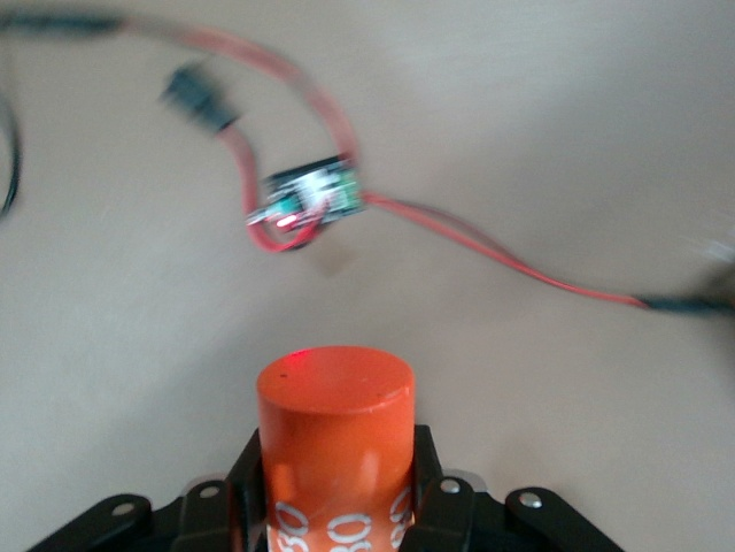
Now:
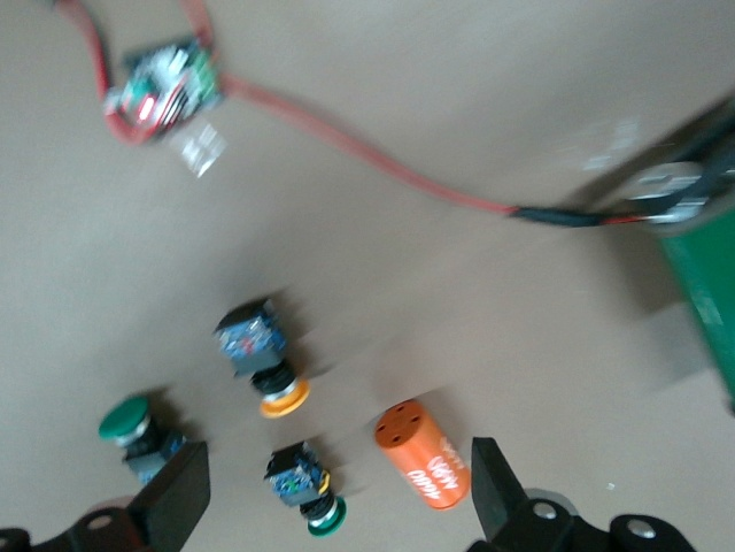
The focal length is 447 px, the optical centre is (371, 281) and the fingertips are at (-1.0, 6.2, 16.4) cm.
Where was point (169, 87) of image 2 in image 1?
[314, 205]
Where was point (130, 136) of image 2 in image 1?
[271, 246]
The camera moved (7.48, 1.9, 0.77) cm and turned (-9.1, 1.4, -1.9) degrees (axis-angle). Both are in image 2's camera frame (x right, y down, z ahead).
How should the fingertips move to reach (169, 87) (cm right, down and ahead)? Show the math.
Match in image 1: (314, 205)
Lens distortion: small
Corrected for the turn = (314, 205) rotated by (9.1, -1.4, 1.9) degrees = (304, 127)
Parallax in x = 304 - 169 = 135 px
Pixels from centre = 304 - 371 = -67 px
Depth = (focal length · move right - pixels from centre · move ahead) / parallax = (447 · 7.48 - (-67) · 0.77) / 135 = (3343.56 - (-51.59)) / 135 = 3395.15 / 135 = 25.1 cm
Right of the camera ≈ -11.5 cm
Down from the camera ≈ -11.0 cm
From the fingertips = (right, down, depth) - fingertips = (-11.5, -11.0, 25.1) - (-1.0, 6.2, 16.4) = (-10.5, -17.2, 8.7) cm
Between the fingers? no
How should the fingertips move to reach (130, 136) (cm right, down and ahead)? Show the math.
Match in image 1: (271, 246)
Lens distortion: small
Corrected for the turn = (271, 246) rotated by (9.1, -1.4, 1.9) degrees = (259, 169)
Parallax in x = 259 - 130 = 129 px
Pixels from centre = 259 - 371 = -112 px
Depth = (focal length · move right - pixels from centre · move ahead) / parallax = (447 · 7.48 - (-112) · 0.77) / 129 = (3343.56 - (-86.24)) / 129 = 3429.8 / 129 = 26.6 cm
Right of the camera ≈ -14.5 cm
Down from the camera ≈ -8.7 cm
From the fingertips = (right, down, depth) - fingertips = (-14.5, -8.7, 26.6) - (-1.0, 6.2, 16.4) = (-13.5, -14.9, 10.2) cm
Between the fingers? no
